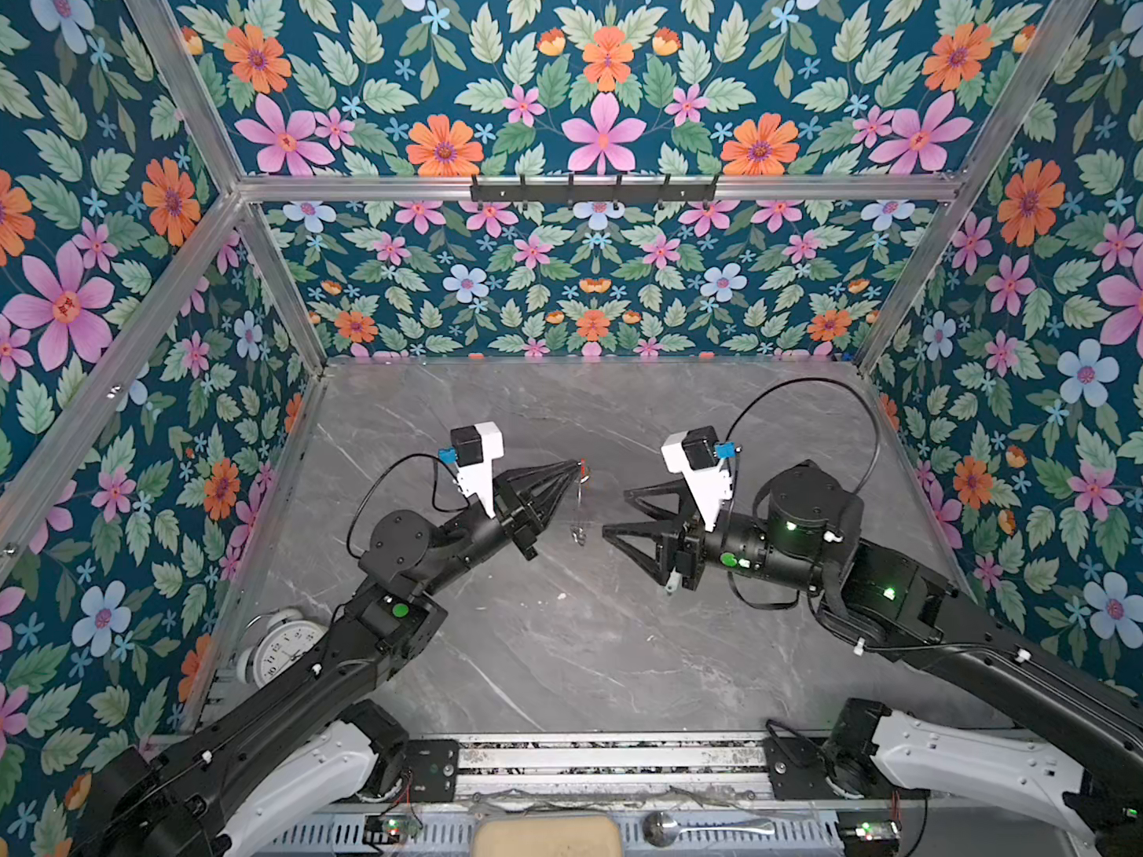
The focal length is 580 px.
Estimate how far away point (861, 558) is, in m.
0.517
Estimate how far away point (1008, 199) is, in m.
0.888
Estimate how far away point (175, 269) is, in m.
0.805
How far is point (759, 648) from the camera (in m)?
0.861
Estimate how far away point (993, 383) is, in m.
0.919
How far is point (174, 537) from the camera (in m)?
0.844
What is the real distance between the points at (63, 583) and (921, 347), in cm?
136.4
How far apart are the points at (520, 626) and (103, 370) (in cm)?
64.2
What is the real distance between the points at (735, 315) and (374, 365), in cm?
77.7
